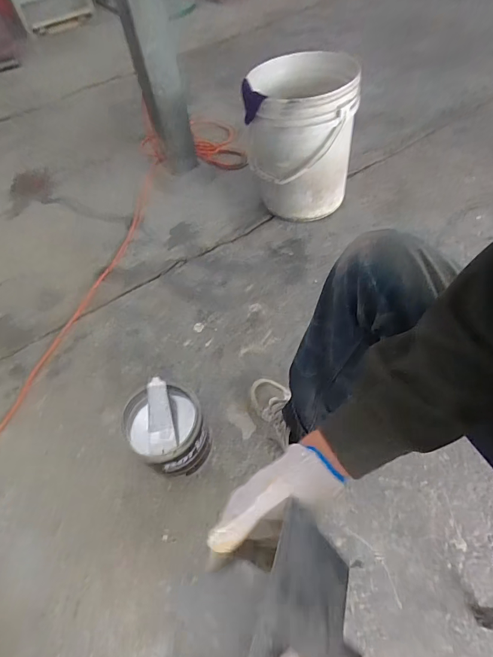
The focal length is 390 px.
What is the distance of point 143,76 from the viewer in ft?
3.704

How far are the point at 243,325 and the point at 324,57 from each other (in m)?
0.783

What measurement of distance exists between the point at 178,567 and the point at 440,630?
0.459 meters

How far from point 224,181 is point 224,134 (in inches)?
13.06

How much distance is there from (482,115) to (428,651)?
67.31 inches

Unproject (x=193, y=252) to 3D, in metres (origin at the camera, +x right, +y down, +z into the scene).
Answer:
(-0.166, -0.240, 1.219)

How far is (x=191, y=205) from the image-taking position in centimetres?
136.8

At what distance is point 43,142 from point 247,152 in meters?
0.863

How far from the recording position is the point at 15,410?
3.037 ft

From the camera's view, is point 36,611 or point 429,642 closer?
point 429,642

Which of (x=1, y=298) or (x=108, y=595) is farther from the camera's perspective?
(x=1, y=298)

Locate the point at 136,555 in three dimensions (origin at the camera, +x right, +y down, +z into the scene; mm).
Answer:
(-211, 436, 745)

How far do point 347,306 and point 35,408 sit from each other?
780 mm

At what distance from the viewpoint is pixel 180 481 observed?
0.813 metres

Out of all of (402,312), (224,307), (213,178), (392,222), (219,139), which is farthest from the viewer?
(219,139)

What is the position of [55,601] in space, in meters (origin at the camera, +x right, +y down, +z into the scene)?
(-0.351, 0.501, 0.713)

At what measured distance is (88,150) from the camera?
5.579 ft

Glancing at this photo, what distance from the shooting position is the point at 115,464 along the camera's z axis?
844mm

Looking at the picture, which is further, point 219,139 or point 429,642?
point 219,139

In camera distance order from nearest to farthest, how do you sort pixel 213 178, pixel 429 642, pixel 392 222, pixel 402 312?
1. pixel 402 312
2. pixel 429 642
3. pixel 392 222
4. pixel 213 178

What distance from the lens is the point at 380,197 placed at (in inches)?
50.26

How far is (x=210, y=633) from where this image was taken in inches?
26.49

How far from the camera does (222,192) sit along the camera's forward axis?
4.669ft
